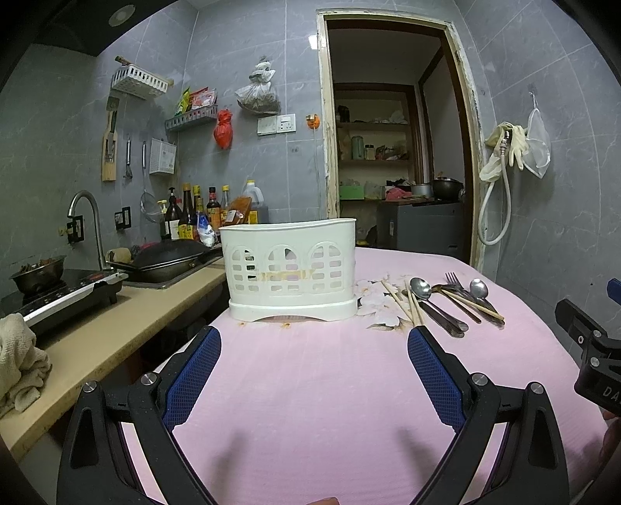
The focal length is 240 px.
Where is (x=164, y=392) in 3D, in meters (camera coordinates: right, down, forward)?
(-0.049, 0.043, 0.060)

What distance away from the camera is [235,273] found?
1.033 ft

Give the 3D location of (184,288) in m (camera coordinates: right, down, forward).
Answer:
(-0.264, 0.054, 0.444)

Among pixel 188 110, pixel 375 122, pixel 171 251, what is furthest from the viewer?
pixel 375 122

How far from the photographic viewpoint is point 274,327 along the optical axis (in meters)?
0.30

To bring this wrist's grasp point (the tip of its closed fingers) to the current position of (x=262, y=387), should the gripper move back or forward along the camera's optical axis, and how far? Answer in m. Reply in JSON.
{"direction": "forward", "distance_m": 0.058}

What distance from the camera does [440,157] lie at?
5.316ft

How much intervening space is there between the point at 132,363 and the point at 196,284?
0.795 feet

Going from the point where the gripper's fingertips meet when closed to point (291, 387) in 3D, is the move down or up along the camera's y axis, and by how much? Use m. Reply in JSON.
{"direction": "down", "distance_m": 0.076}

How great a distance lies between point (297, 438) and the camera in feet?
0.44

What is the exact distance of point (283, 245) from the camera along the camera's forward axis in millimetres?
294

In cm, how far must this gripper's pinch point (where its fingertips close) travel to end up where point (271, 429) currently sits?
9.4

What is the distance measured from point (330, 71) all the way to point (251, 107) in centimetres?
42.2

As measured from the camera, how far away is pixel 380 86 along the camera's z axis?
1.81 meters

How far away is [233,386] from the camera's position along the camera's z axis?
0.616 ft

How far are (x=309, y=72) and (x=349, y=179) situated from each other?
1433 millimetres

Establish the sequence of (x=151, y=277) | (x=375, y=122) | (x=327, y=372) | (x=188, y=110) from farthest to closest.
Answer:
(x=375, y=122) → (x=188, y=110) → (x=151, y=277) → (x=327, y=372)

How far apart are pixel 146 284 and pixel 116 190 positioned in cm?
52.2

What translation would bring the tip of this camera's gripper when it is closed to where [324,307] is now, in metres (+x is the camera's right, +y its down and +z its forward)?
(0.016, 0.026, 0.182)

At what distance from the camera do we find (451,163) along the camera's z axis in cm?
141.0

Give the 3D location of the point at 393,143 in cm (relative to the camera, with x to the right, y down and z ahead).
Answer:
(81.4, -117.7, 207.0)

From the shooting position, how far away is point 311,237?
0.962 ft

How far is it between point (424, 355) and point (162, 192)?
3.863 feet

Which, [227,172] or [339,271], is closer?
[339,271]

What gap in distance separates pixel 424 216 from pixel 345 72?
67.78 inches

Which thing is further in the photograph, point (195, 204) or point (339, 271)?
point (195, 204)

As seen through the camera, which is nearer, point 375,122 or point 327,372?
point 327,372
